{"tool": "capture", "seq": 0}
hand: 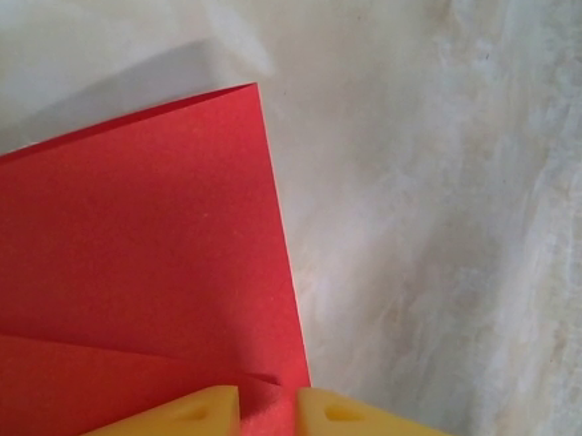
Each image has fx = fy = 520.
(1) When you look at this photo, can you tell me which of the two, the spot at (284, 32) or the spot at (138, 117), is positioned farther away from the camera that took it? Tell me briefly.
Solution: The spot at (284, 32), I'd say.
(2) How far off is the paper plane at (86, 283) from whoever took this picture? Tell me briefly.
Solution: 7.1cm.
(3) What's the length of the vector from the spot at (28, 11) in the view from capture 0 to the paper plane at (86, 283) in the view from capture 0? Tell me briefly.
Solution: roughly 3.7cm
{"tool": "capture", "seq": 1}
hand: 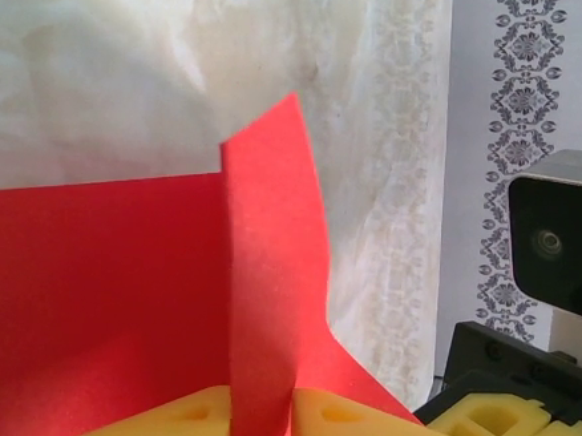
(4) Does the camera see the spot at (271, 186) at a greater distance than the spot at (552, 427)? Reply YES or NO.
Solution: NO
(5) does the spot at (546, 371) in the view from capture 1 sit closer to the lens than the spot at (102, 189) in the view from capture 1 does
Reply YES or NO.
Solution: NO
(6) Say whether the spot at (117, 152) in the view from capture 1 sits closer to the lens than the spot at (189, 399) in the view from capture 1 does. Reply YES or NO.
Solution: NO
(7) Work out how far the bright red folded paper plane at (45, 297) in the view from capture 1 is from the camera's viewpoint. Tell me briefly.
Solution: Close to 9.4cm.
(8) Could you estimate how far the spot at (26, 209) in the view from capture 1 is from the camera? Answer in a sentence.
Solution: The camera is 9.1cm from the spot at (26, 209) in the view from capture 1.
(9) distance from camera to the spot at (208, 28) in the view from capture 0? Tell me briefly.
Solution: 9.0cm or so.
